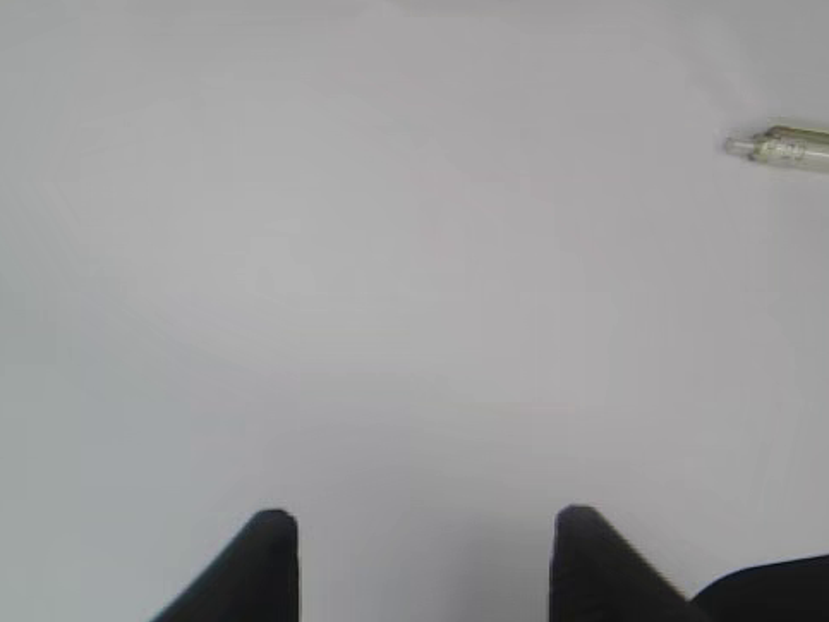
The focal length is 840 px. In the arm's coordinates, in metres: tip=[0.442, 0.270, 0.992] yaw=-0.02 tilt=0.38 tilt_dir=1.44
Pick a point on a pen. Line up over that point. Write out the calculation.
Pen: pixel (785, 146)
Spot straight below the gripper: (394, 427)
Offset right in the image ~ 0.156 m
Offset up in the image ~ 0.116 m
Image right, in the arm's axes = (cos(yaw), sin(yaw)) = (cos(-0.02), sin(-0.02)) = (1.000, -0.020)
Image up, in the arm's axes = (-sin(yaw), cos(yaw)) = (0.020, 1.000)
Move = offset right * image right + offset up * image up = 0.156 * (1.000, -0.020) + 0.116 * (0.020, 1.000) = (0.158, 0.113) m
New position = tip + move = (0.442, 0.270) + (0.158, 0.113) = (0.600, 0.383) m
Length of the move = sqrt(0.158**2 + 0.113**2) = 0.194 m
Already lined up (within 0.02 m)? 0.194 >= 0.02, so no
